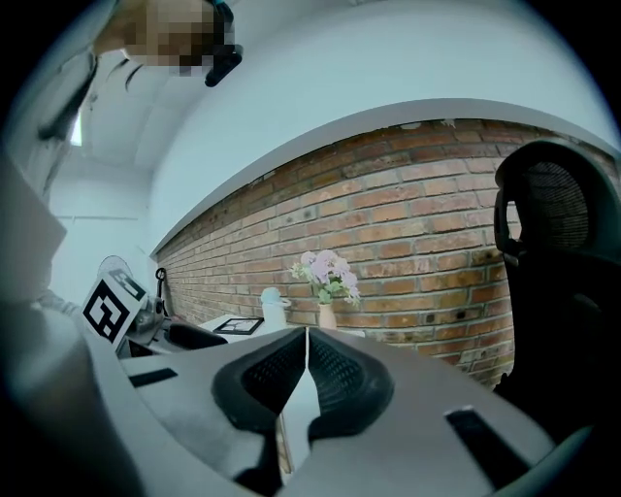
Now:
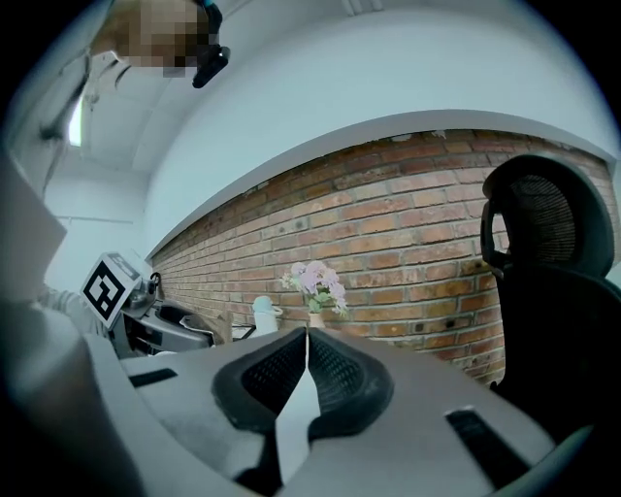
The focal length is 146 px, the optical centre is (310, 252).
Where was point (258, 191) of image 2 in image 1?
[264, 181]
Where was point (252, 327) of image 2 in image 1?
[260, 319]
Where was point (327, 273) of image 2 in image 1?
[338, 262]
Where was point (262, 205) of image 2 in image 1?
[269, 195]
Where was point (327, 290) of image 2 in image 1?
[339, 279]
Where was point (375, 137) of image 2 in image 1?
[385, 125]
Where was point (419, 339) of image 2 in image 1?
[430, 330]
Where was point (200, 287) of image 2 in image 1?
[206, 281]
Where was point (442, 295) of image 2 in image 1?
[454, 285]
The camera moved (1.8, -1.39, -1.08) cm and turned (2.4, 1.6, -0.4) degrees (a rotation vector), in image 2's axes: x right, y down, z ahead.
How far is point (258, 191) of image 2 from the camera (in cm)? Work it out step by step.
In image 1: (264, 181)
Lens distortion: too large to triangulate
Depth by eye ≈ 65.0 cm
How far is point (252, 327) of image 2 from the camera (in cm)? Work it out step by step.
In image 1: (260, 319)
Lens distortion: too large to triangulate
Depth by eye ≈ 64.7 cm
